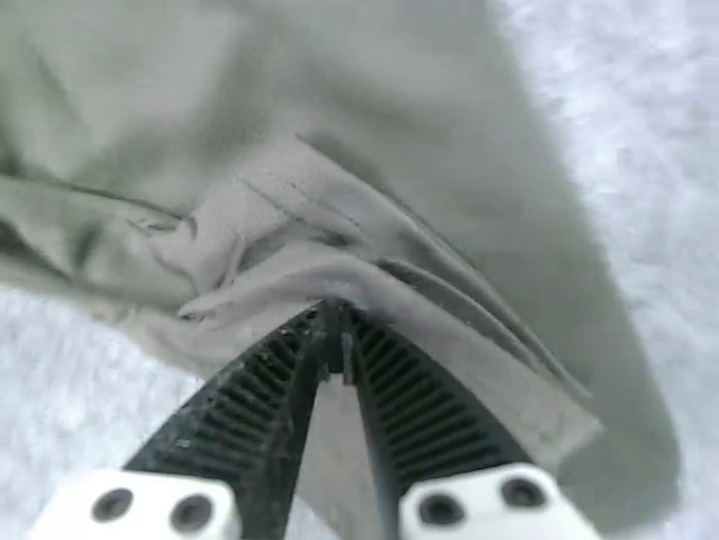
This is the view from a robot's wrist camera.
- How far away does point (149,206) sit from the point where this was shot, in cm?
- 14.6 cm
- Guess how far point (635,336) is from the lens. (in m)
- 0.163 m
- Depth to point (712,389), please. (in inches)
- 6.8 in
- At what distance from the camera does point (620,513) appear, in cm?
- 18.1 cm
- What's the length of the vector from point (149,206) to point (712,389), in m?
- 0.191 m
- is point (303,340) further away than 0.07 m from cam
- Yes
